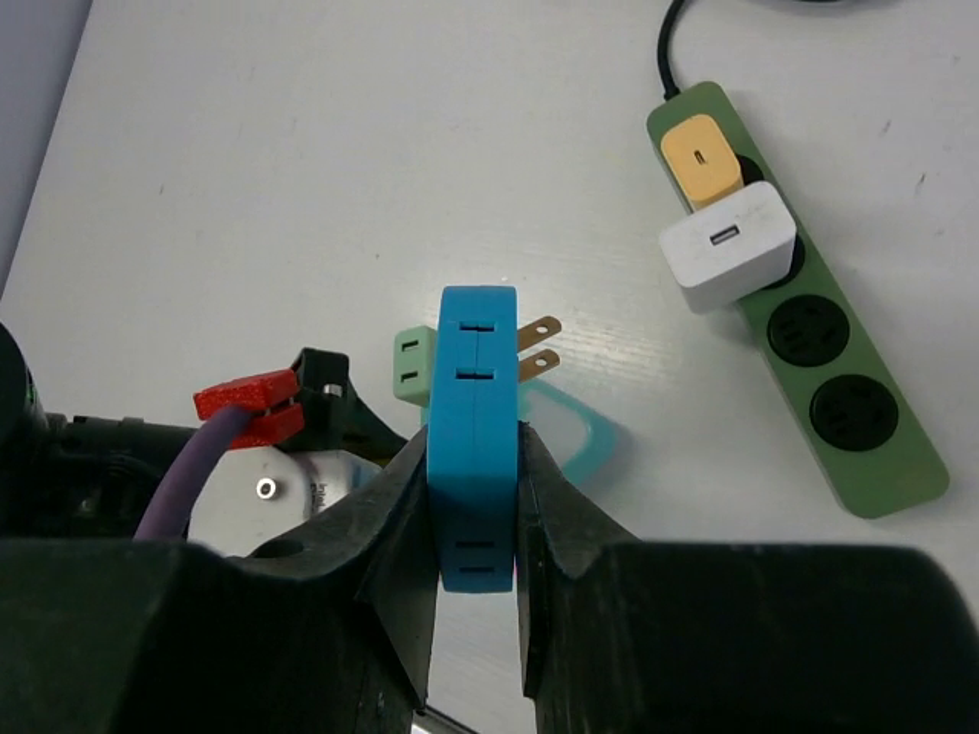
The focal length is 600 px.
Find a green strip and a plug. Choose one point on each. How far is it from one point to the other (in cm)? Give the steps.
Green strip: at (796, 321), depth ~ 29.9 cm
Plug: at (474, 367), depth ~ 11.8 cm
Gap across the image ~ 15.4 cm
Depth gap = 29.9 - 11.8 = 18.1 cm
Straight-line distance = sqrt(gap across the image**2 + depth gap**2) = sqrt(15.4**2 + 18.1**2) = 23.8 cm
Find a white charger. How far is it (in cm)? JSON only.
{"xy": [727, 253], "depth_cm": 26.2}
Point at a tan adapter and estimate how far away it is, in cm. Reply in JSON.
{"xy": [701, 153], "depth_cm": 28.8}
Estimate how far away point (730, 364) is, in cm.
33.8
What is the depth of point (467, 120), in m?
0.438
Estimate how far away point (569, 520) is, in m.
0.088
